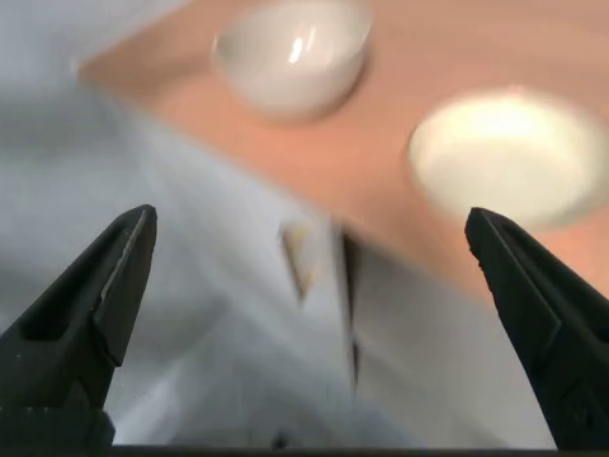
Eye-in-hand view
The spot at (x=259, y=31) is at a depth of 44.5 cm.
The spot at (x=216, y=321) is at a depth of 110.8 cm.
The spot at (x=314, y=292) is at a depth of 64.3 cm.
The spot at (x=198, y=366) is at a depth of 105.2 cm.
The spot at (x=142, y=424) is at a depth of 99.8 cm.
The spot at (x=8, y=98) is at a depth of 60.3 cm.
